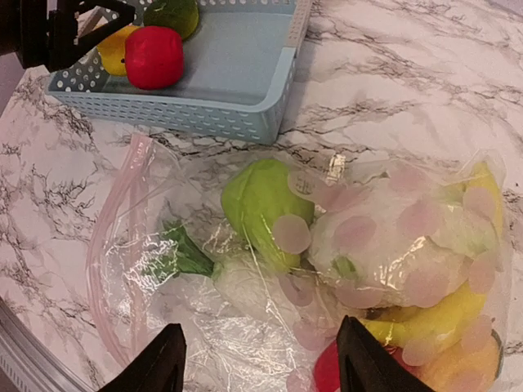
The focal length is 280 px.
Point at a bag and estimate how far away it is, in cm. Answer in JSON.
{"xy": [253, 248], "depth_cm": 19.3}
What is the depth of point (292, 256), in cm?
16.9
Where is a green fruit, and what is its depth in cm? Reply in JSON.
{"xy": [257, 198], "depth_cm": 18.6}
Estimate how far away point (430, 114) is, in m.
0.249
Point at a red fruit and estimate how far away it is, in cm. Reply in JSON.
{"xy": [153, 48], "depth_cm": 25.6}
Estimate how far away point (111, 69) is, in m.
0.307
